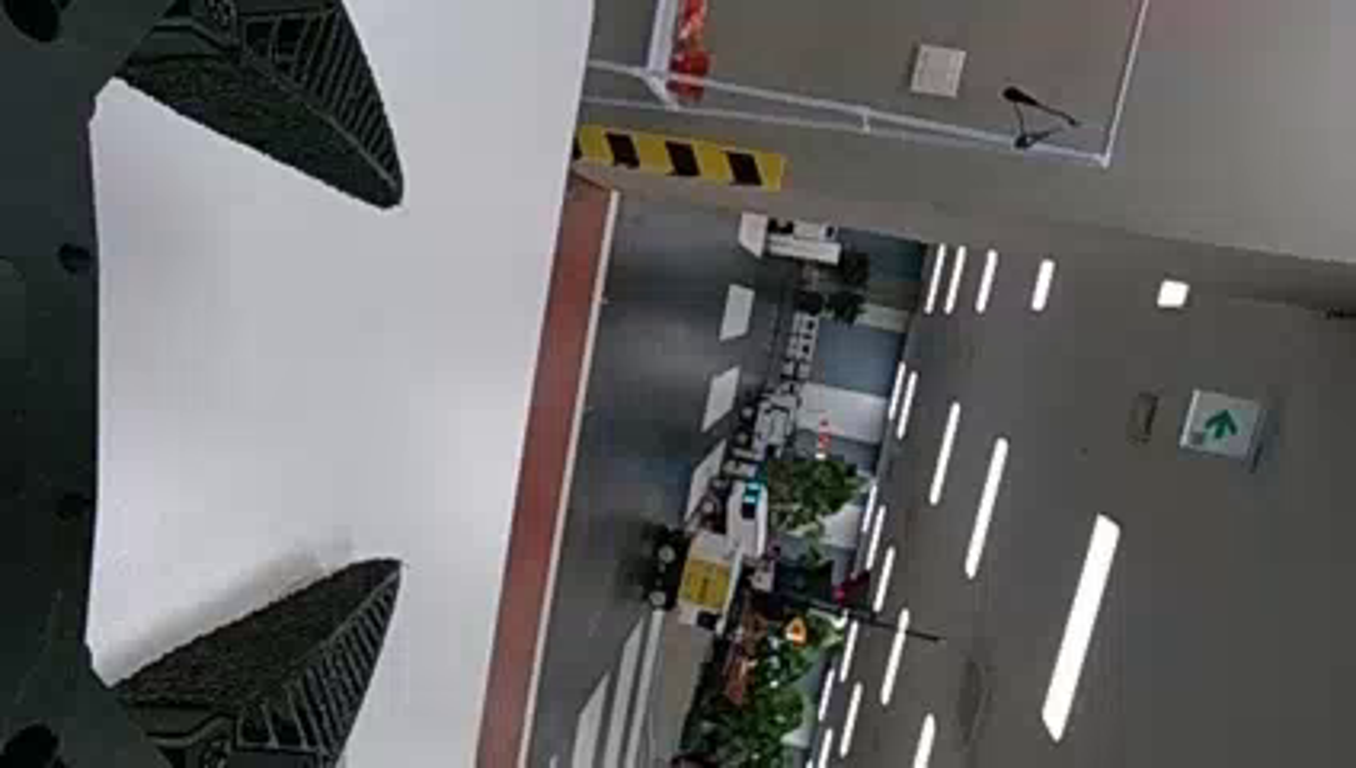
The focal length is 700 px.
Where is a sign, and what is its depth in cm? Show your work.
Pixel: (1223, 427)
Edges: (1217, 452), (1227, 398)
Span in pixels = √((1227 − 1217)² + (452 − 398)²) = 55 px
True span ≈ 20.5 cm
Depth = focal length × true span ÷ span in pixels = 700 × 20.5 ÷ 55 = 260.9 cm
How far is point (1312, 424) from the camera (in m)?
2.383
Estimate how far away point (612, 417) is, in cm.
384.2
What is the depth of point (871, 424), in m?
13.363
